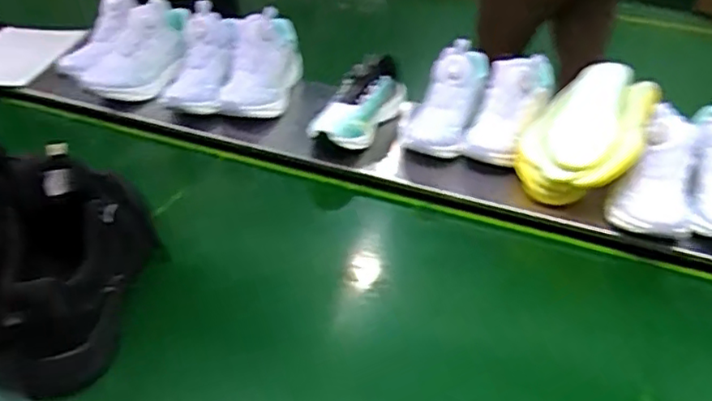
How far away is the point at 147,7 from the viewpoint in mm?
1061

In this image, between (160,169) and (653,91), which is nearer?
(653,91)

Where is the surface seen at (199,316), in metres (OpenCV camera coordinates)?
(-0.189, 0.139, 0.749)

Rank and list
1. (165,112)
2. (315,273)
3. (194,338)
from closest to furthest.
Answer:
(194,338), (315,273), (165,112)

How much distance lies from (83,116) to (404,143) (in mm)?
567

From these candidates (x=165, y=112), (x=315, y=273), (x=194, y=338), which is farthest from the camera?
(x=165, y=112)

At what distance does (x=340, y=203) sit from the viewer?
0.909m

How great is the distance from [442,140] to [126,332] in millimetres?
505

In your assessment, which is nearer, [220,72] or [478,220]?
[478,220]

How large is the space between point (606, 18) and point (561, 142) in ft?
3.179

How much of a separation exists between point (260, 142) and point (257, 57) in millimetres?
138

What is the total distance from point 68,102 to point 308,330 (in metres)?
0.646

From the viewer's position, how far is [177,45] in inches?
41.22

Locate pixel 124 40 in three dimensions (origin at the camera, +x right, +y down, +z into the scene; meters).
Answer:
(-0.399, -0.275, 1.070)

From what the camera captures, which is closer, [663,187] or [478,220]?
[663,187]

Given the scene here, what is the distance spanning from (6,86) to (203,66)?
0.361 m

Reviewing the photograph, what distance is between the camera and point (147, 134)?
1036mm

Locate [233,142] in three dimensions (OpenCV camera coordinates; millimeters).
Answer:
(-196, -93, 997)

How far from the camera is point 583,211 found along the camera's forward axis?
0.836 meters

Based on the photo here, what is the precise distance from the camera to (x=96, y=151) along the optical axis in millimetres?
1113

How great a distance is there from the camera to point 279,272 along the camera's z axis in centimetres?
84.0

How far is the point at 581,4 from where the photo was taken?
1624 millimetres

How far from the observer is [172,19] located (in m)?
1.133
